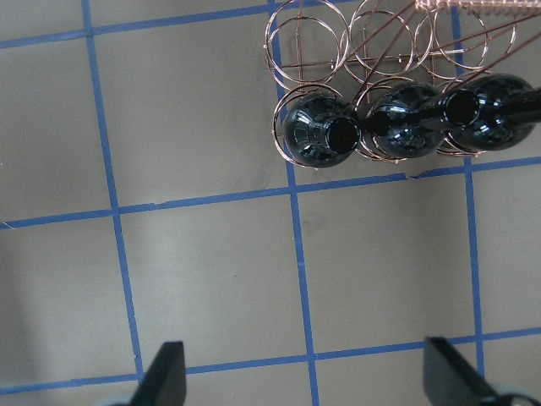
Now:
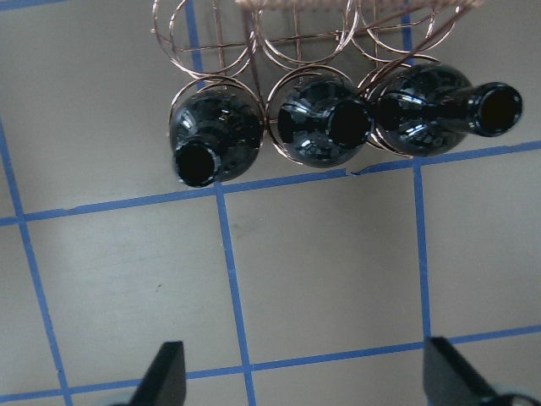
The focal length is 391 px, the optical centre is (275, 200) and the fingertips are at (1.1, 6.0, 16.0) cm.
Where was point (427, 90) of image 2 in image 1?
[499, 94]
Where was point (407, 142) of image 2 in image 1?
[480, 137]
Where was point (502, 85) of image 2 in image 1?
out of view
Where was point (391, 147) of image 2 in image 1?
[460, 145]
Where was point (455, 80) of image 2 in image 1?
[521, 86]
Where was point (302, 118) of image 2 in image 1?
[397, 115]
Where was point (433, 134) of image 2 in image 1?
[502, 130]
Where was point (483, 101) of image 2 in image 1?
out of view
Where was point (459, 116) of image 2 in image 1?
[533, 109]
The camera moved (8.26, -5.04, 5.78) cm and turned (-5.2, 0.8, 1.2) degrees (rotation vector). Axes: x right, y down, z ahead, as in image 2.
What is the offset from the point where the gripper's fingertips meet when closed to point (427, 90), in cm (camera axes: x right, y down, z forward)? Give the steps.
Same point in image 1: (499, 94)
Lens distortion: small
With the camera's turn undone = (499, 94) rotated by (5.2, -0.8, -1.2) degrees = (496, 51)
Disparity in x = 496 − 427 = 69 px
Pixels from centre = 496 − 275 = 221 px
Depth = (focal length × move right − pixels from centre × move ahead) ÷ disparity = (391 × 8.26 − 221 × 5.78) ÷ 69 = (3229.66 − 1277.38) ÷ 69 = 1952.28 ÷ 69 = 28.3 cm
Right of the camera = (x − centre x) × depth ÷ focal length = (427 − 275) × 28.3 ÷ 391 = 11.0 cm
Down from the camera = (y − centre y) × depth ÷ focal length = (90 − 200) × 28.3 ÷ 391 = -8.0 cm
Offset = (right, down, depth) − fingertips = (11.0, -8.0, 28.3) − (1.1, 6.0, 16.0) = (9.9, -14.0, 12.3) cm
Would closing now pinch that exact spot? no
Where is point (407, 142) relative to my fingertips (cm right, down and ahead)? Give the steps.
Same point in image 1: (480, 137)
Lens distortion: small
With the camera's turn undone = (480, 137) rotated by (5.2, -0.8, -1.2) degrees = (475, 96)
Disparity in x = 475 − 407 = 68 px
Pixels from centre = 475 − 275 = 200 px
Depth = (focal length × move right − pixels from centre × move ahead) ÷ disparity = (391 × 8.26 − 200 × 5.78) ÷ 68 = (3229.66 − 1156) ÷ 68 = 2073.66 ÷ 68 = 30.5 cm
Right of the camera = (x − centre x) × depth ÷ focal length = (407 − 275) × 30.5 ÷ 391 = 10.3 cm
Down from the camera = (y − centre y) × depth ÷ focal length = (142 − 200) × 30.5 ÷ 391 = -4.5 cm
Offset = (right, down, depth) − fingertips = (10.3, -4.5, 30.5) − (1.1, 6.0, 16.0) = (9.2, -10.5, 14.5) cm
Would closing now pinch that exact spot? no
